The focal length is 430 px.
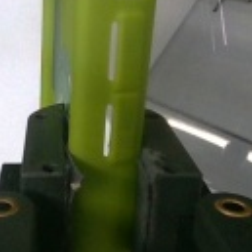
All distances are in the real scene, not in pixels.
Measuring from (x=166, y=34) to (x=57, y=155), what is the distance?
0.280m

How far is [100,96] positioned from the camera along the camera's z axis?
0.081 m

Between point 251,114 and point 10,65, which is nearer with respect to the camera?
point 251,114

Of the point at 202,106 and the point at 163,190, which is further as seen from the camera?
the point at 202,106

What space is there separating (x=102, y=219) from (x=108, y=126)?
0.019 metres

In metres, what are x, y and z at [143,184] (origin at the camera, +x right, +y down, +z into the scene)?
(0.003, 0.011, 0.082)

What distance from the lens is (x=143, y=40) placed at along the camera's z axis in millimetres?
79

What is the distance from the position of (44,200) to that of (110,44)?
31 millimetres

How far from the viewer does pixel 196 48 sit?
1.102ft

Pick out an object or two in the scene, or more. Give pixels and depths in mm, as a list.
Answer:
- green case (102, 71): 79 mm

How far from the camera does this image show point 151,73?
0.334 m

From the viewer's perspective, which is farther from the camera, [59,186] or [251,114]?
[251,114]

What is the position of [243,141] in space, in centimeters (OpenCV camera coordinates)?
(7.5, 1.0, 29.6)

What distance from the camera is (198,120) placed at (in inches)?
12.17

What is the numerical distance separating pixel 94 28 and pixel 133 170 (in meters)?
0.029

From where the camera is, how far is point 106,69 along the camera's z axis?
0.079 metres

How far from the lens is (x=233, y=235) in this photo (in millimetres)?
69

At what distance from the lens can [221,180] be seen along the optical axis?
28.7cm
